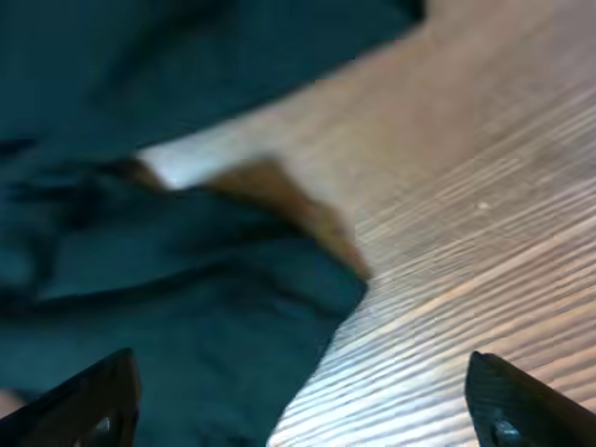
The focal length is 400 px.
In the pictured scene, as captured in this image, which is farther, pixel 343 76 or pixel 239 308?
pixel 239 308

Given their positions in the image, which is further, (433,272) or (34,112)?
(34,112)

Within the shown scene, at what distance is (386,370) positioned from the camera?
0.204 m

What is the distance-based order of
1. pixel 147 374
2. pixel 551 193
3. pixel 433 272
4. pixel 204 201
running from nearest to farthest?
pixel 551 193
pixel 433 272
pixel 204 201
pixel 147 374

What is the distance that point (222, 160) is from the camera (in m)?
0.206

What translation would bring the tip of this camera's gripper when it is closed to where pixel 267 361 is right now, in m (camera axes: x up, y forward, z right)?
(-0.044, 0.133, -0.020)

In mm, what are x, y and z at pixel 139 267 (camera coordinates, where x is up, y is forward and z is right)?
(-26, 236, -91)

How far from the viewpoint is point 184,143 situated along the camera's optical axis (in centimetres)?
21.1

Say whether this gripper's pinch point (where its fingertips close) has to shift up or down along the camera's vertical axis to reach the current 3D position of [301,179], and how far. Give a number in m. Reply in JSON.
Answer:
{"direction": "up", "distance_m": 0.056}

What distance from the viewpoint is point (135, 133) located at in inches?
8.50

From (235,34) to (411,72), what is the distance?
0.262 ft

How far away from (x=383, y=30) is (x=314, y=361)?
0.165 metres

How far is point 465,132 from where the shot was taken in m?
0.162

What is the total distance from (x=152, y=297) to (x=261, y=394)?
0.086m

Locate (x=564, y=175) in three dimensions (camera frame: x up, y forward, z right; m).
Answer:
(0.019, 0.153, 0.105)

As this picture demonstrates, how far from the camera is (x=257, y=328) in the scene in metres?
0.223

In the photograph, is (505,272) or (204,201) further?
(204,201)

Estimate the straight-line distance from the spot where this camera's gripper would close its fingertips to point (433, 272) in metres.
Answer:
0.106

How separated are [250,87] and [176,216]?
0.080 m

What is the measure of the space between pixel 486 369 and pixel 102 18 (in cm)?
21.9

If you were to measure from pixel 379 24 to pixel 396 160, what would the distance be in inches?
2.21

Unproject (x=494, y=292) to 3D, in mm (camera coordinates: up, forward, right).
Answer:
(-31, 175, 87)

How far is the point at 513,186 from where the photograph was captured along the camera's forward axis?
161mm

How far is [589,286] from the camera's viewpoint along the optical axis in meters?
0.160

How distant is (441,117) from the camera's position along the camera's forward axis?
164 mm

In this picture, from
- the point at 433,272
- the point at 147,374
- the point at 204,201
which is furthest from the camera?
the point at 147,374

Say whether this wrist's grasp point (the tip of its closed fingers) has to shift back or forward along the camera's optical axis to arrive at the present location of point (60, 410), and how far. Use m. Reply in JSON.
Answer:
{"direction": "back", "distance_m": 0.029}
